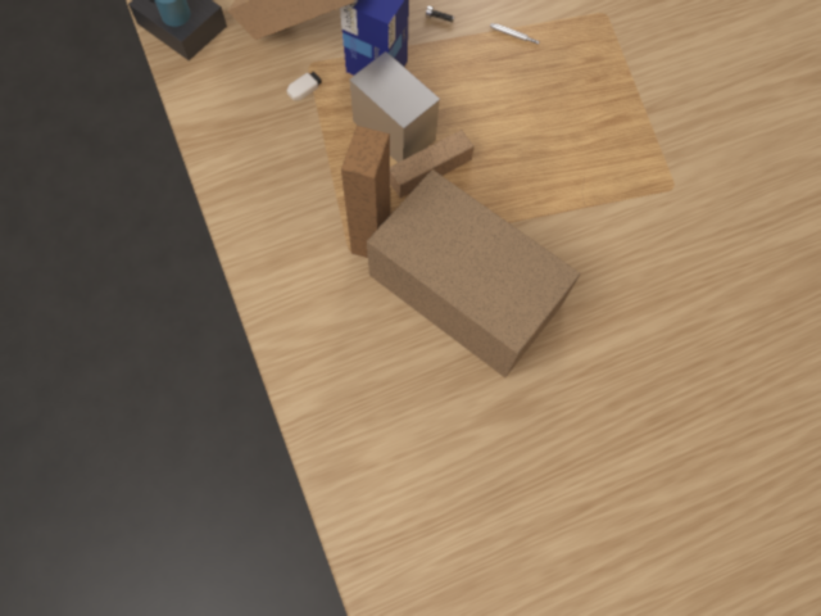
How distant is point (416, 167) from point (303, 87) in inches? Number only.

6.0

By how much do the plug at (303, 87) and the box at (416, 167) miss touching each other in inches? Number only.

5.1

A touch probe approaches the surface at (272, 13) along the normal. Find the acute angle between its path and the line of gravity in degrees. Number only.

90

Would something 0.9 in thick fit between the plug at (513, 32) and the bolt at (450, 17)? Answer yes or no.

yes

